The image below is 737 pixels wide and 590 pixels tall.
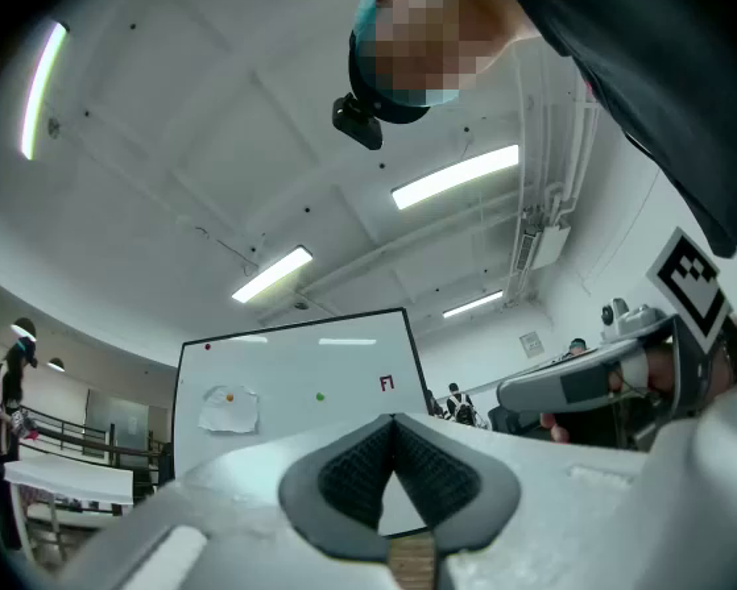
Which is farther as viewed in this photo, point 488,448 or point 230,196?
point 230,196

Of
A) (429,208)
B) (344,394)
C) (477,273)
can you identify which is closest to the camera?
(344,394)

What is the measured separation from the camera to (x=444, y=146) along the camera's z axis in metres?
1.885

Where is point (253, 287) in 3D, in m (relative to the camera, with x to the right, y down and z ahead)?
(-1.332, -0.098, 2.173)

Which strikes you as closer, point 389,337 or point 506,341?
point 389,337

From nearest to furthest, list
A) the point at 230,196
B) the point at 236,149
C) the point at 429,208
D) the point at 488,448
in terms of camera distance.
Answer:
the point at 488,448, the point at 236,149, the point at 230,196, the point at 429,208

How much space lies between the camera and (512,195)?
210.0cm

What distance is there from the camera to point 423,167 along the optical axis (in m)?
2.081

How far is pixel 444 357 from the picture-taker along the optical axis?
13.195 feet

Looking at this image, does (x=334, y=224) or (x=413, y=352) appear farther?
(x=334, y=224)

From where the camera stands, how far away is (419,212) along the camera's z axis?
8.305 feet

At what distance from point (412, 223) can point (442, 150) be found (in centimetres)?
101.0

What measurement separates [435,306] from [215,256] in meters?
4.032

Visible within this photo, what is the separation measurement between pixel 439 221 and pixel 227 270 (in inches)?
120.69

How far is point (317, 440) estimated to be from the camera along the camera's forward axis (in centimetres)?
7.0

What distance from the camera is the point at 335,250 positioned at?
2.971m

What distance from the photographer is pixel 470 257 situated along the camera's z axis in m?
3.111

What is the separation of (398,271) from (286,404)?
2.769 metres

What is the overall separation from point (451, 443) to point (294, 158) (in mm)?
2481

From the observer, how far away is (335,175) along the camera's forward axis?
6.822 feet

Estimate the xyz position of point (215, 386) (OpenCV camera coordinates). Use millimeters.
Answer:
(-700, 398, 734)

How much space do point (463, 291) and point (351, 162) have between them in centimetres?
320.0

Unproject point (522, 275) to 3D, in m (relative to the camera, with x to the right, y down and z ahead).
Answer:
(3.076, -0.436, 3.343)
